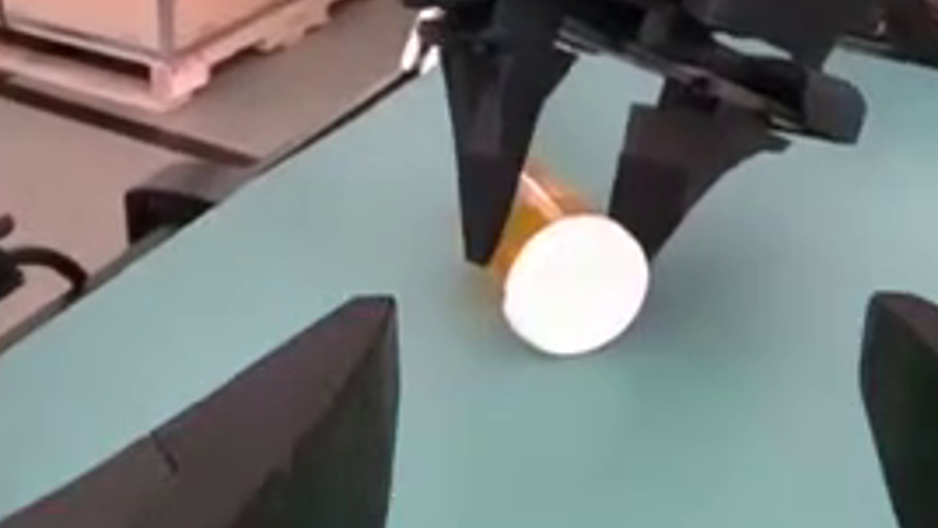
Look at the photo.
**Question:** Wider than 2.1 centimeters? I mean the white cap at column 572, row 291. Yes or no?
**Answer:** Yes

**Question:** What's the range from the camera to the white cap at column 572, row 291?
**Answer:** 34.3 centimeters

